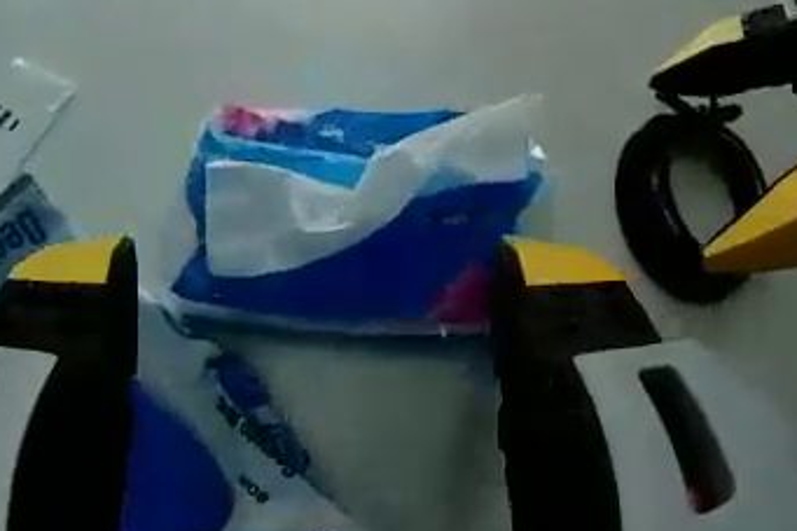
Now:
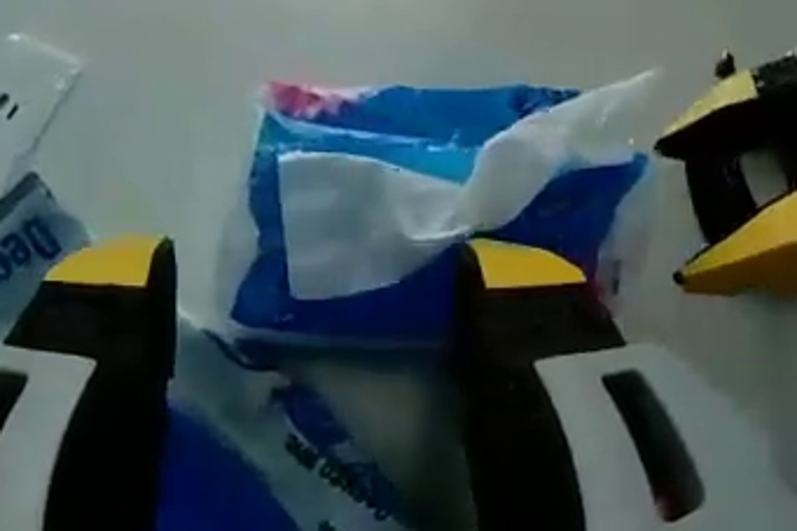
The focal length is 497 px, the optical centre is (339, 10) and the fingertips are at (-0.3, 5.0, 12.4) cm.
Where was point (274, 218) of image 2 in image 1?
[202, 213]
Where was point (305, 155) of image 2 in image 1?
[229, 163]
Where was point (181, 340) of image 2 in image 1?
[141, 330]
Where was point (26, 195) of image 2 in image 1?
[20, 192]
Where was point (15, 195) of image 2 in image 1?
[10, 192]
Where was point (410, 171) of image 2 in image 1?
[310, 178]
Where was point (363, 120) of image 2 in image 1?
[297, 137]
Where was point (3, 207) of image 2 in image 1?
[1, 201]
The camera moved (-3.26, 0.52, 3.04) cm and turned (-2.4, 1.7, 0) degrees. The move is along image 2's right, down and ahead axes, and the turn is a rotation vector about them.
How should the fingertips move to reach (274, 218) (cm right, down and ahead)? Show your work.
Match in image 1: (202, 213)
Lens distortion: too large to triangulate
Depth by eye ≈ 13.1 cm
Right of the camera ≈ -1.8 cm
Down from the camera ≈ 5.9 cm
From the fingertips = (right, down, depth) − fingertips = (-1.8, 5.9, 13.1) − (-0.3, 5.0, 12.4) = (-1.5, 0.9, 0.7) cm
Between the fingers? maybe
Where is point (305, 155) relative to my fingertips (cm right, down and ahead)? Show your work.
Match in image 1: (229, 163)
Lens distortion: small
With the camera's turn undone = (229, 163) rotated by (2.4, -1.7, 0) degrees = (215, 141)
Parallax in x = 215 − 305 = -90 px
Pixels from centre = 215 − 339 = -124 px
Depth = (focal length × move right − pixels from centre × move ahead) ÷ parallax = (497 × (-3.26) − (-124) × 3.04) ÷ (-90) = (-1620.22 − (-376.96)) ÷ (-90) = -1243.26 ÷ (-90) = 13.8 cm
Right of the camera = (x − centre x) × depth ÷ focal length = (305 − 339) × 13.8 ÷ 497 = -0.9 cm
Down from the camera = (y − centre y) × depth ÷ focal length = (155 − 10) × 13.8 ÷ 497 = 4.0 cm
From the fingertips = (right, down, depth) − fingertips = (-0.9, 4.0, 13.8) − (-0.3, 5.0, 12.4) = (-0.6, -1.0, 1.4) cm
Between the fingers? maybe
